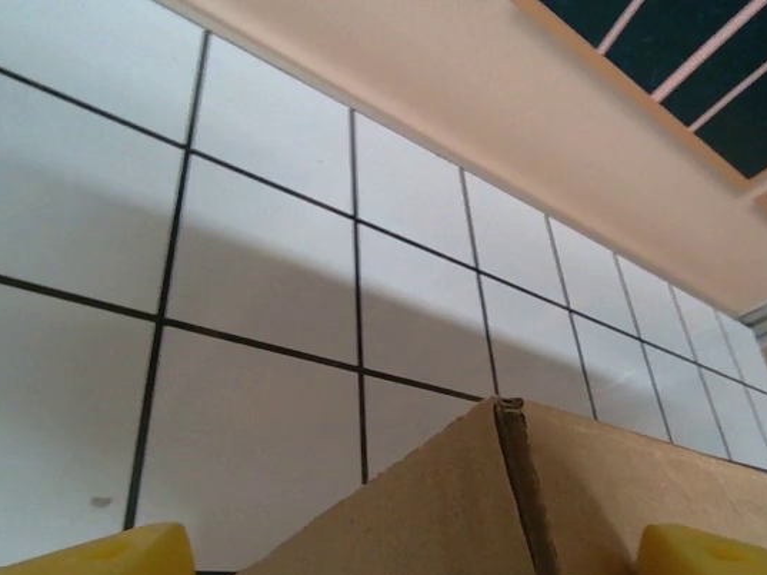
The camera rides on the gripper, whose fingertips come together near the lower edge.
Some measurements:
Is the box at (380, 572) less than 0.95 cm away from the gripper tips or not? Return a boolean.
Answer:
False
